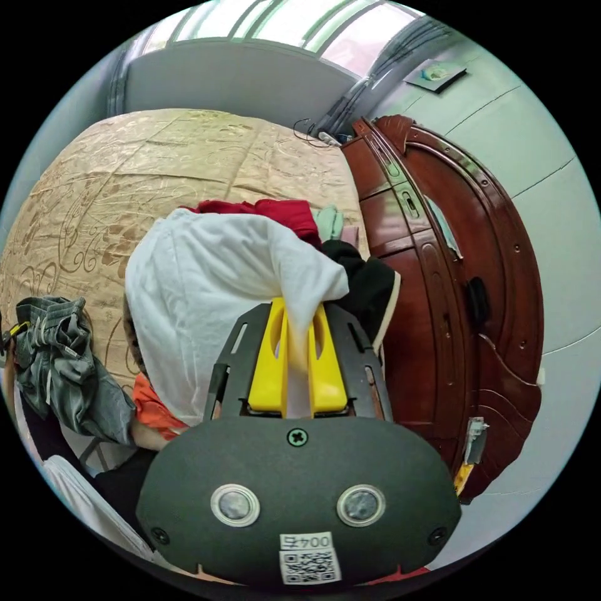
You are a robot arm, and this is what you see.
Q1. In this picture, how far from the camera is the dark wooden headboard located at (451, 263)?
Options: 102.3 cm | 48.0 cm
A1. 48.0 cm

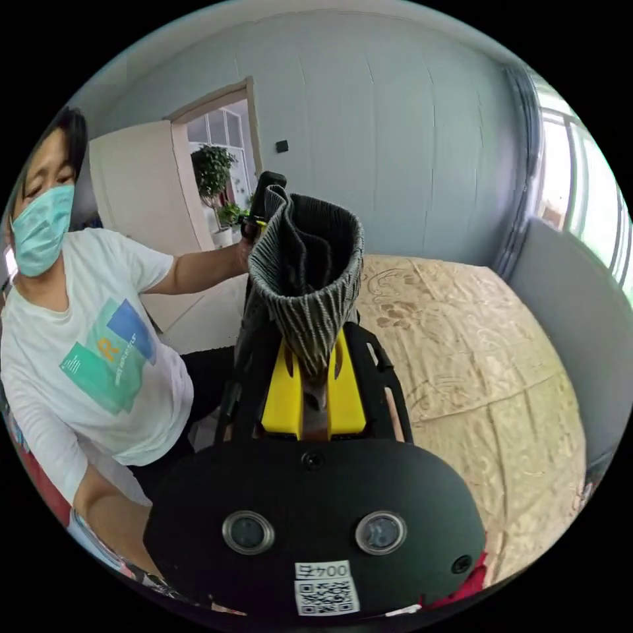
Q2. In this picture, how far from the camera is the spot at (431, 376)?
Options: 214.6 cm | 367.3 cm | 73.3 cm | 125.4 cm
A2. 73.3 cm

